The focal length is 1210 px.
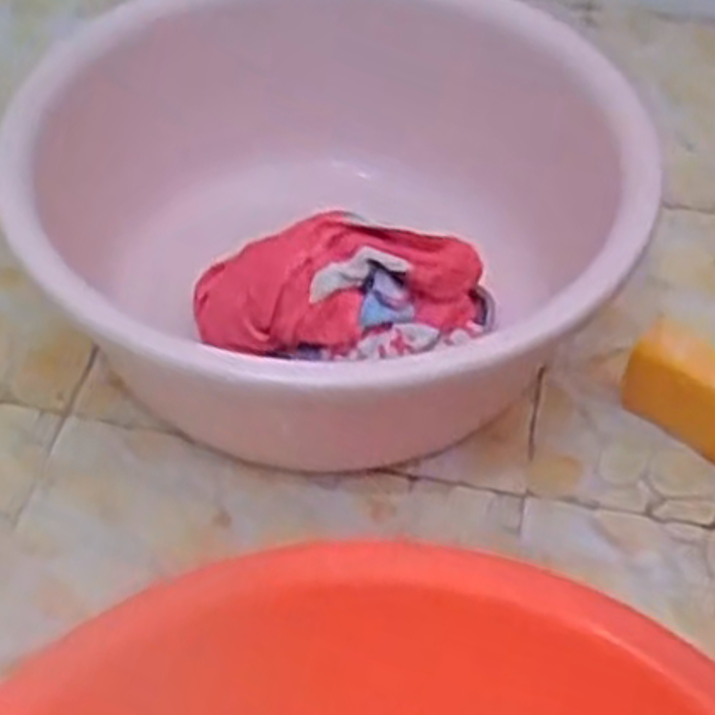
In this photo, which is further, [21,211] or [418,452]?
[418,452]

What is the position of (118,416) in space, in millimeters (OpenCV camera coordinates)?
(-153, 38, 776)

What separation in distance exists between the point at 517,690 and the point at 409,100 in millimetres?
460

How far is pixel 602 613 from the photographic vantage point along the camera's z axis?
54.2 cm

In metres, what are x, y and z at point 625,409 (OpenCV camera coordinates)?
(0.174, 0.034, 0.786)

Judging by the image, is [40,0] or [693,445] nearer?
[693,445]

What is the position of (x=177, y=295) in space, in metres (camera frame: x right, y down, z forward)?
(-0.130, -0.045, 0.871)

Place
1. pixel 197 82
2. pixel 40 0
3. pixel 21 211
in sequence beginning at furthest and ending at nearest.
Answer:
pixel 40 0 > pixel 197 82 > pixel 21 211

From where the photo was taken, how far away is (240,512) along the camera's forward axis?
2.397ft

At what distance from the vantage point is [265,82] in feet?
2.794

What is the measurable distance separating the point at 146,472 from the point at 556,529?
0.252 m

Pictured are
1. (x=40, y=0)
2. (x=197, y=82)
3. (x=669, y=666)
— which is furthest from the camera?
(x=40, y=0)

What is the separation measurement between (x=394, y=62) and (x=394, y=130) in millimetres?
54

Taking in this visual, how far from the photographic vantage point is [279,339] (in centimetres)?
76.0

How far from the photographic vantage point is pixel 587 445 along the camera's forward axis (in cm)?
77.5

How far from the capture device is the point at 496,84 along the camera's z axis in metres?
0.859

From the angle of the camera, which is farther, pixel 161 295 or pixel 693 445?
pixel 161 295

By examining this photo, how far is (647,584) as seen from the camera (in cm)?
71.2

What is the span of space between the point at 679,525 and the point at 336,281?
0.257 meters

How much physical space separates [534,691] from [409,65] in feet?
1.533

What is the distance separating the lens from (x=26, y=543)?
2.347ft

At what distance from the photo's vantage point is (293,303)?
2.451 ft

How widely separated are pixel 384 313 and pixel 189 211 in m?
0.194
